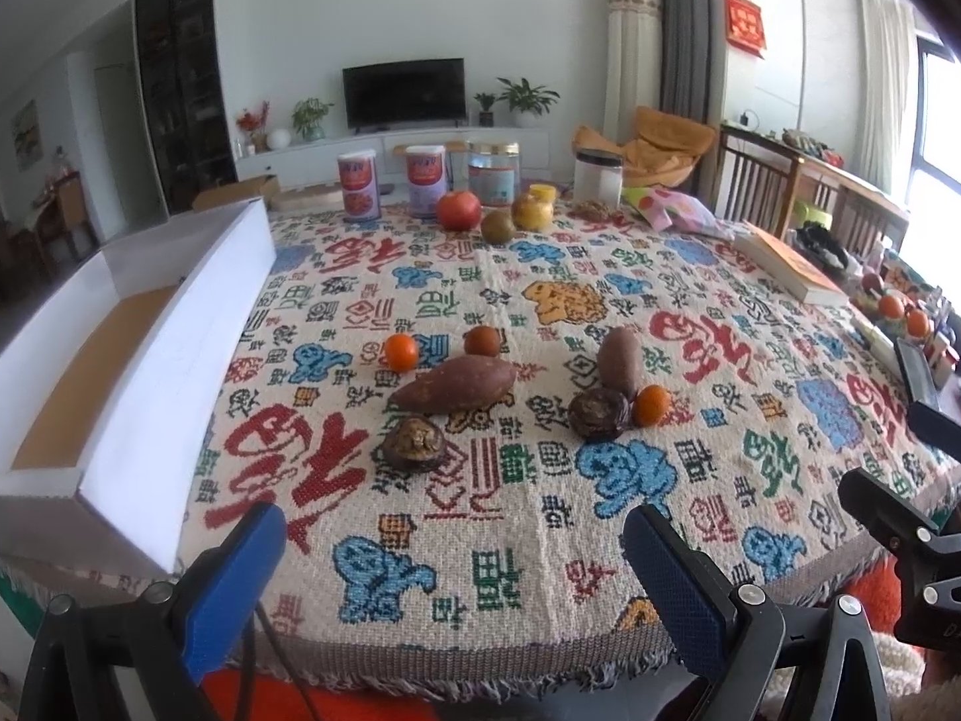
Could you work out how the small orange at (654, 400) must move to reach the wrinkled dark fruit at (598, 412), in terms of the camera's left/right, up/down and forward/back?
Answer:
46 millimeters left, then 8 millimeters down, then 1 millimeter back
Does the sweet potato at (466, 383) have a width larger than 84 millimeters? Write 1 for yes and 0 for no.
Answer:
0
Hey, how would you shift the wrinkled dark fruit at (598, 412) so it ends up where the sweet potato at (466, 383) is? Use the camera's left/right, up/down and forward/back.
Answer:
93 millimeters left, then 21 millimeters up, then 15 millimeters forward
